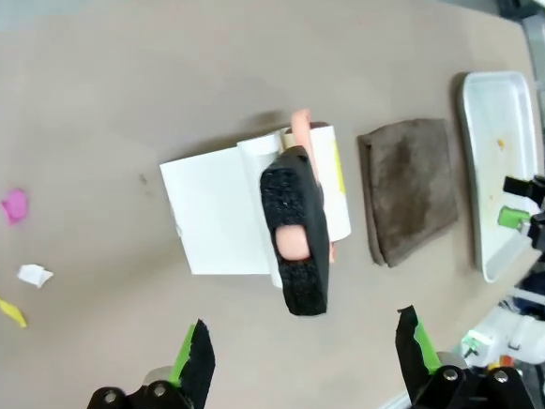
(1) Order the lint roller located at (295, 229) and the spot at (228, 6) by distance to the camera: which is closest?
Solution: The lint roller located at (295, 229)
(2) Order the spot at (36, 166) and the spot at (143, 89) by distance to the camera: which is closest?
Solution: The spot at (36, 166)
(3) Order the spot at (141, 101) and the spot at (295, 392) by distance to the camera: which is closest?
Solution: The spot at (141, 101)
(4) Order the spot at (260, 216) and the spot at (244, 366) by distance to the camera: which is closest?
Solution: The spot at (260, 216)
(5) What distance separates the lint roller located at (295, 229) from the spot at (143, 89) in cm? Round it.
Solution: 19 cm
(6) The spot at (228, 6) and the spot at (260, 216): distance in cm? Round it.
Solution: 21 cm
